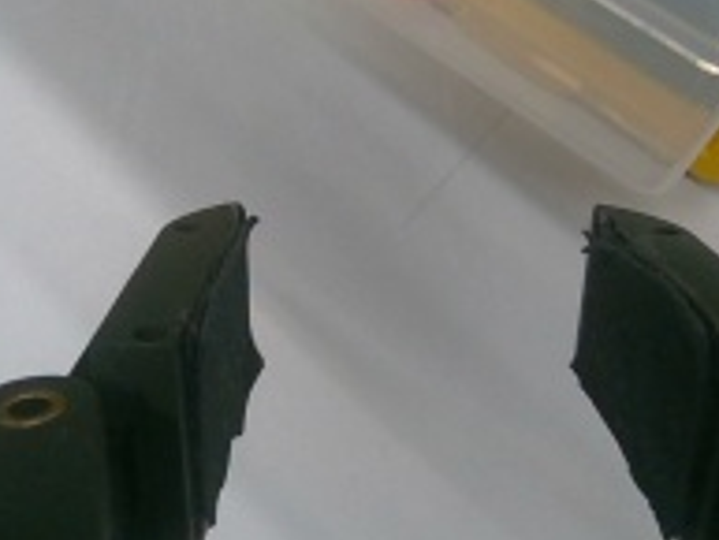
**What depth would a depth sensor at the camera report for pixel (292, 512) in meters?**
0.275 meters

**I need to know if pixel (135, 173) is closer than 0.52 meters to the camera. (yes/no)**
yes

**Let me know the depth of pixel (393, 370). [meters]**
0.293 meters

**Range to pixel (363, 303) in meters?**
0.302 meters

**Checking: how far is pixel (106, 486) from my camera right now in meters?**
0.062 meters

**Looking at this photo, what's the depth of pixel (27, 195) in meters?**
0.317 meters

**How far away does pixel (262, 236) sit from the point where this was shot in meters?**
0.312 meters

